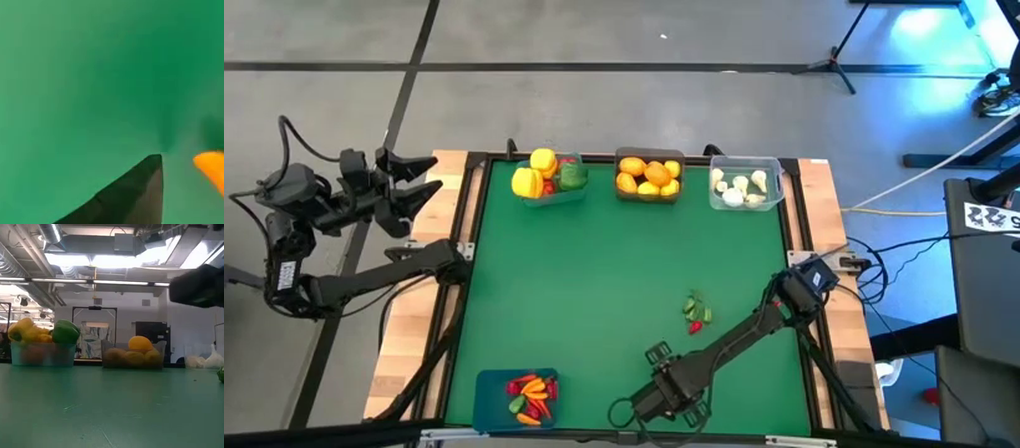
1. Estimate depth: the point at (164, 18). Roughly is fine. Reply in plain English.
The camera is separated from the point at (164, 18) by 10 cm.
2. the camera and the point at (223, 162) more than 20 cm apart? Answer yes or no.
No.
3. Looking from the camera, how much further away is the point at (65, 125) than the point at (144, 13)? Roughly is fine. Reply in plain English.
The additional distance from the camera to the point at (65, 125), beyond the point at (144, 13), is 2 cm.
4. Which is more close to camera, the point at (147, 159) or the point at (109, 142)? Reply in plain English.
Looking at the point at (147, 159) and the point at (109, 142), what sits nearer the lens is the point at (147, 159).
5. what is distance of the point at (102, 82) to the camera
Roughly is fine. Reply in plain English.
The point at (102, 82) sits 12 cm from the camera.
